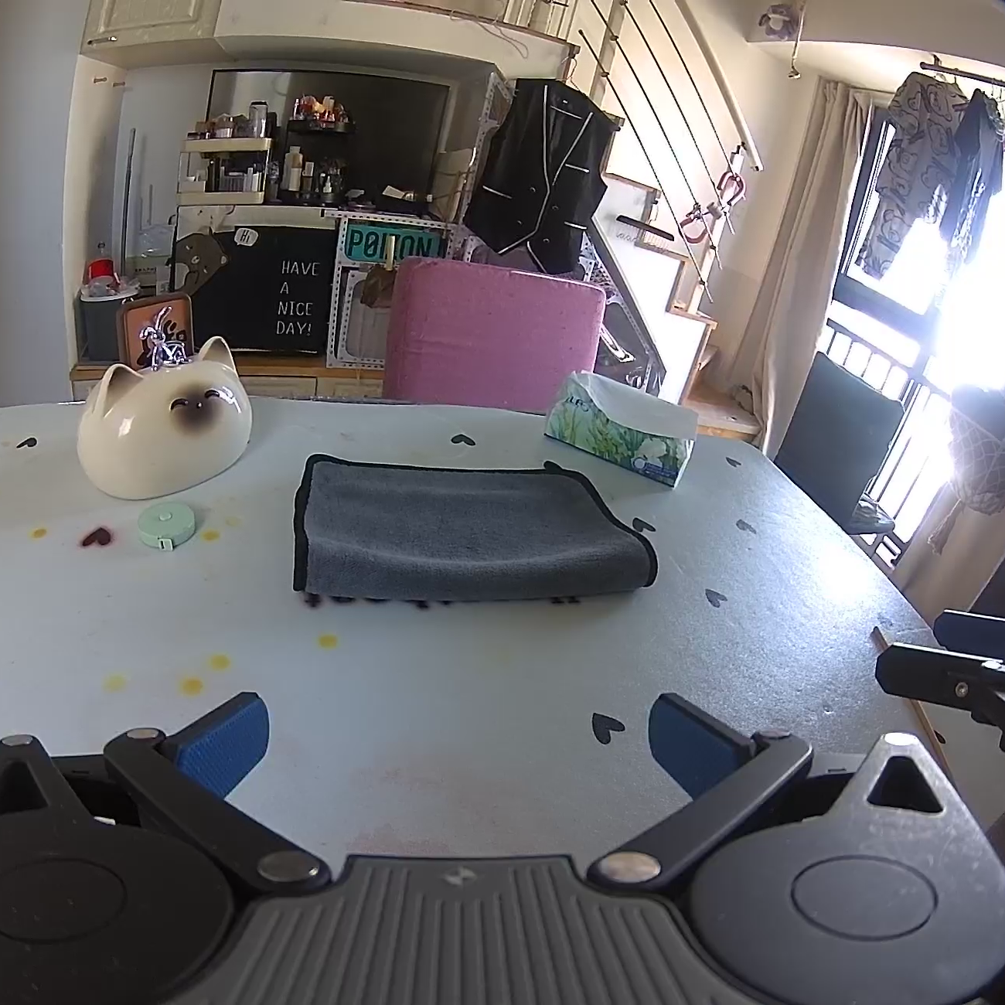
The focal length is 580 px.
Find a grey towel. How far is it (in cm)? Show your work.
Pixel: (380, 532)
Opposite edges: (294, 525), (643, 537)
Apparent size = √((643 - 294)² + (537 - 525)²) = 349 px
Physical size ≈ 28.9 cm
Distance from the camera = focal length × physical size / apparent size = 580 × 28.9 / 349 = 48.0 cm
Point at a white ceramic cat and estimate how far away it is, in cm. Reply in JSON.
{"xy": [165, 430], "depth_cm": 43.0}
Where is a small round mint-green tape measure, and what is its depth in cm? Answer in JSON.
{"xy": [165, 525], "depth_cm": 41.8}
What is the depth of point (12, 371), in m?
1.615
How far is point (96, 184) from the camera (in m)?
1.499
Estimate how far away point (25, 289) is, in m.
1.443
